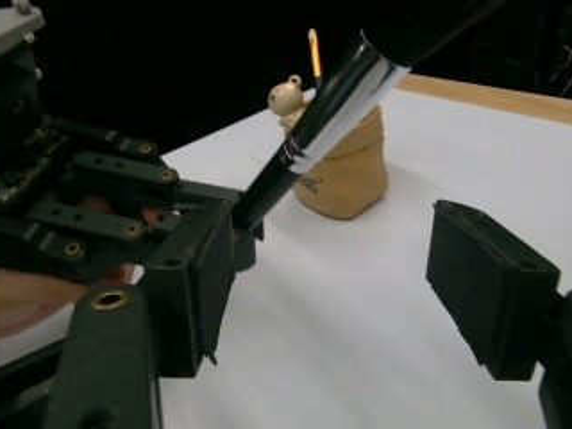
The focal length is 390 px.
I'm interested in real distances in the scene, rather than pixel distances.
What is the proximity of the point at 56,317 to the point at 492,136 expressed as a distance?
40.0 centimetres

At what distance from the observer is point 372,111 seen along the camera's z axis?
0.904 feet

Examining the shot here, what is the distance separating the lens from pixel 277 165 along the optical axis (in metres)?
0.121

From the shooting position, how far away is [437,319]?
0.711 feet

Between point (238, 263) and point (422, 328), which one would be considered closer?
point (238, 263)

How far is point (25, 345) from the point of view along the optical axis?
26.9cm

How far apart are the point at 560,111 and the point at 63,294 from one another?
482 mm

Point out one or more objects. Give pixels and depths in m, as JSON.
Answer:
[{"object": "brush", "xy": [340, 108], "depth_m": 0.097}]

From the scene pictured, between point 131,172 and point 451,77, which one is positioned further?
point 451,77

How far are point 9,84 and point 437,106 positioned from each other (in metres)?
0.410

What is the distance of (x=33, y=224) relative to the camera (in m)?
0.151

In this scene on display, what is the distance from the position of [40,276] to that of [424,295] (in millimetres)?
200

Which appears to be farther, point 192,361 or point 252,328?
point 252,328

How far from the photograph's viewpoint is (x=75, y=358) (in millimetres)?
55

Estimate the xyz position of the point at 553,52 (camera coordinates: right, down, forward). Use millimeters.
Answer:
(1078, -653, 1521)

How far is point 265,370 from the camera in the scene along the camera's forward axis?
0.214 metres

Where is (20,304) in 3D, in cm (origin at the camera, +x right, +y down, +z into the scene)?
(-12.0, 4.1, 17.8)

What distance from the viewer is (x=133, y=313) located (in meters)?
0.064
